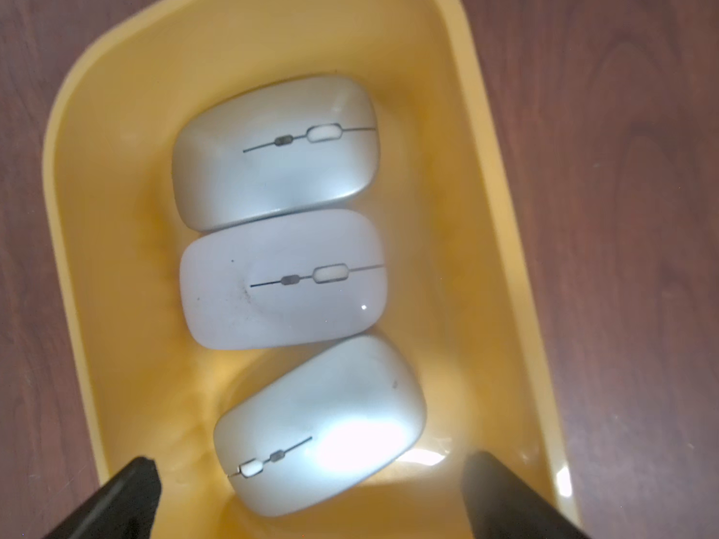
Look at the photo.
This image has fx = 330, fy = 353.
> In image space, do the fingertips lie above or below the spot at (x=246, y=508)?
above
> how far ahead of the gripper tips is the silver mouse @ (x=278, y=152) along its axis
about 0.095 m
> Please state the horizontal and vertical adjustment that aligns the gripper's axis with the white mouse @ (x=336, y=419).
right: 0.010 m, down: 0.030 m
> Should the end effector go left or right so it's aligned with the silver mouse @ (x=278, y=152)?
left
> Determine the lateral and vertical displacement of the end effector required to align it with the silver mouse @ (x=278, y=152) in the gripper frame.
left: 0.017 m, up: 0.070 m
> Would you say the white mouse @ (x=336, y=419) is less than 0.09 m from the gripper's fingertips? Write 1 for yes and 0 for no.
1
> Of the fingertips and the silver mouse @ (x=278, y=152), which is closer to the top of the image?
the silver mouse @ (x=278, y=152)
